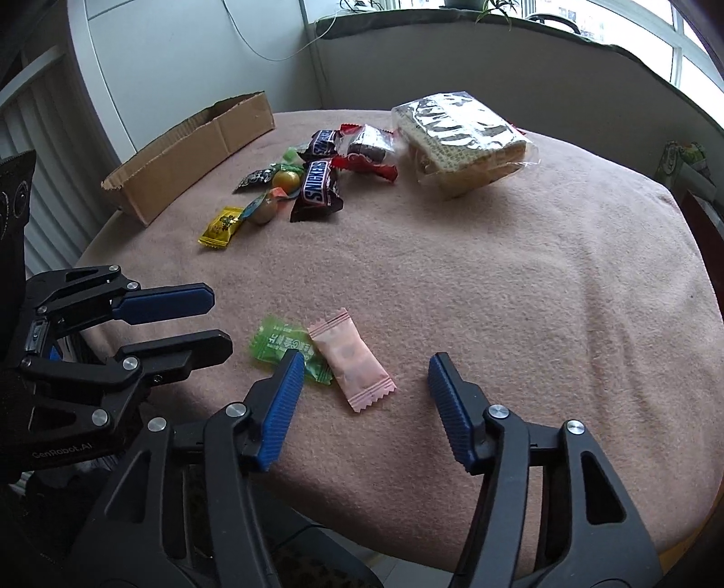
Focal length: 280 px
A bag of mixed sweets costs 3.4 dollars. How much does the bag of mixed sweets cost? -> The bag of mixed sweets costs 3.4 dollars.
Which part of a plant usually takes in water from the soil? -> The roots usually take in water from the soil.
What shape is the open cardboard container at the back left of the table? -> Long and rectangular
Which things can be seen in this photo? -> There are wrapped candies, Snickers bars, a cardboard box, a clear plastic package of food, a cloth-covered table and black robot grippers.
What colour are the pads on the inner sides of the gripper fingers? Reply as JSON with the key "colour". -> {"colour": "blue"}
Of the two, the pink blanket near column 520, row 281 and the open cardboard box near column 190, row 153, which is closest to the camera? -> the pink blanket
